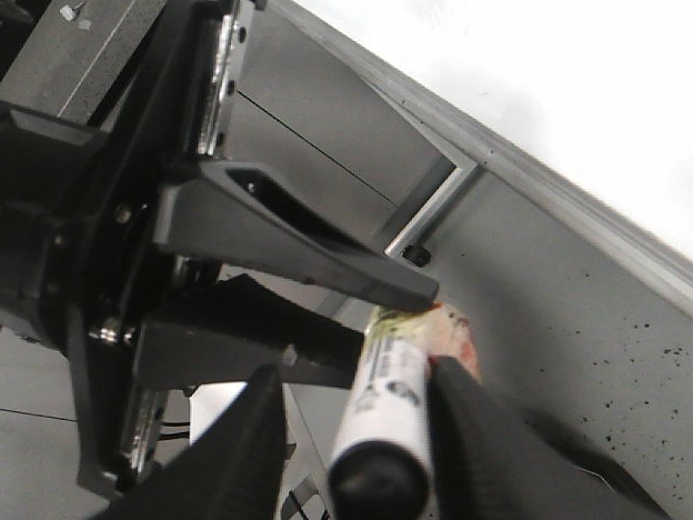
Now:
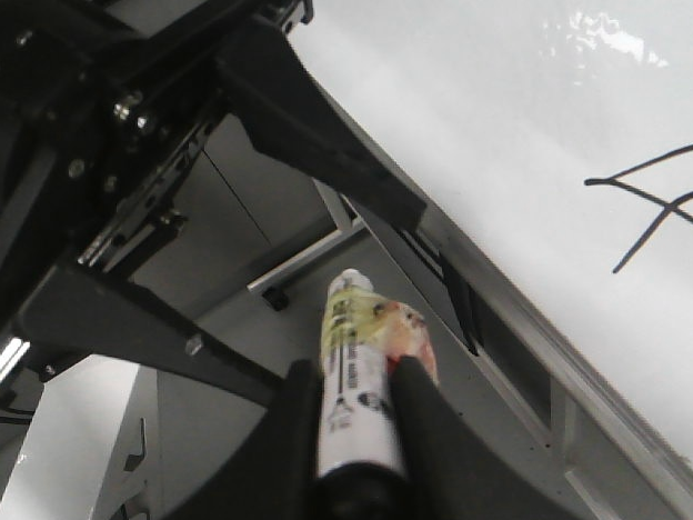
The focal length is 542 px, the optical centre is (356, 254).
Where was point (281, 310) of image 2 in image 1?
[425, 265]
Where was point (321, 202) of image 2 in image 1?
[431, 146]
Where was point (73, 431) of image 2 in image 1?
hidden
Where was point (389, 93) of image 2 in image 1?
[387, 8]
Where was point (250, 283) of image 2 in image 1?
[387, 248]
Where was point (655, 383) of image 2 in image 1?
out of view
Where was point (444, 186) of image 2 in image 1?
[468, 90]
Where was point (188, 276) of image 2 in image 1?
hidden
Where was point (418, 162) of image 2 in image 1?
[436, 74]
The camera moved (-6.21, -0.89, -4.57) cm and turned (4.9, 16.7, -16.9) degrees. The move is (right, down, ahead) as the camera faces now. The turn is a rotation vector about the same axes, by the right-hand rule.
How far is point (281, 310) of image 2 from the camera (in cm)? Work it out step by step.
Same point in image 1: (425, 265)
Lens distortion: small
Corrected for the turn = (425, 265) rotated by (-4.9, -16.7, 16.9) degrees = (255, 308)
Shift in x = 255 - 281 = -26 px
Pixels from centre = 255 - 356 = -101 px
Depth = (focal length * move right - pixels from centre * move ahead) / shift = (542 * (-6.21) - (-101) * (-4.57)) / (-26) = (-3365.82 - 461.57) / (-26) = -3827.39 / (-26) = 147.2 cm
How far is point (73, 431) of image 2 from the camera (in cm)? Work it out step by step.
Same point in image 1: hidden, so can't triangulate
Estimated depth ~ 48.3 cm
